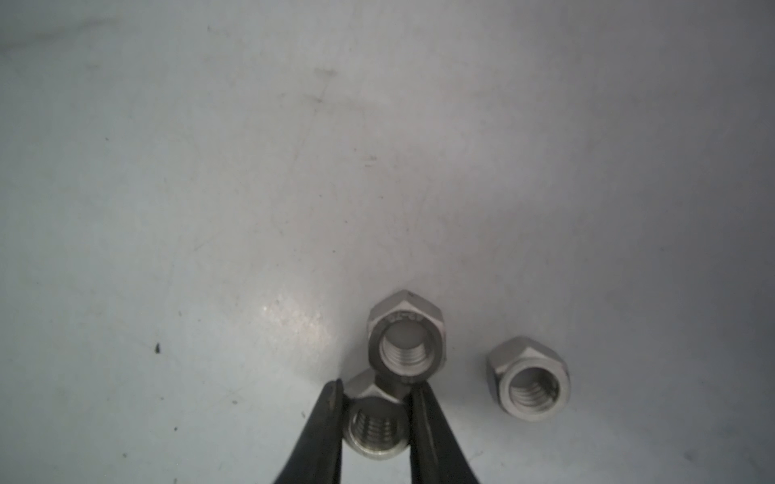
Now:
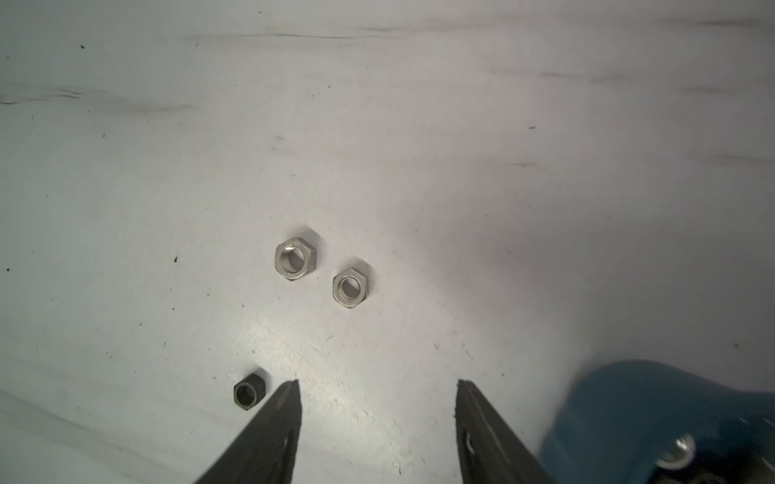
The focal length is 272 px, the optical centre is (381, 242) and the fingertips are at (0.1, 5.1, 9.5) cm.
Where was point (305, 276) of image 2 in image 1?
[434, 371]
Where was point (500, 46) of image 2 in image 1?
out of view
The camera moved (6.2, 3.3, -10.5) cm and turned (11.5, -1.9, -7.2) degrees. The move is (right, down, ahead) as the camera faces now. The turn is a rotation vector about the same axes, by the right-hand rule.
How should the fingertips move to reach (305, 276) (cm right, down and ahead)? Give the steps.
In image 1: (434, 371)
Lens distortion: small
Corrected for the turn = (434, 371) rotated by (-11.5, 1.9, 7.2) degrees = (428, 455)
Shift in y = 455 - 276 = 179 px
Pixels from centre = 455 - 242 = 213 px
Depth = (focal length × move down - pixels from centre × move ahead) / shift = (272 × 3.3 - 213 × (-10.5)) / 179 = (897.6 - (-2236.5)) / 179 = 3134.1 / 179 = 17.5 cm
Right of the camera = (x - centre x) × depth / focal length = (305 - 381) × 17.5 / 272 = -4.9 cm
Down from the camera = (y - centre y) × depth / focal length = (276 - 242) × 17.5 / 272 = 2.2 cm
Offset = (right, down, depth) - fingertips = (-4.9, 2.2, 17.5) - (0.1, 5.1, 9.5) = (-5.0, -2.9, 8.0) cm
Between the fingers? no
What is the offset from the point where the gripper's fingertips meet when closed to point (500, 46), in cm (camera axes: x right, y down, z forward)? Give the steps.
In image 1: out of view, so can't triangulate
Depth by eye ≈ 16.8 cm
Right of the camera ≈ 7.4 cm
Down from the camera ≈ -11.3 cm
Offset = (right, down, depth) - fingertips = (7.4, -11.3, 16.8) - (0.1, 5.1, 9.5) = (7.3, -16.4, 7.3) cm
Between the fingers? no
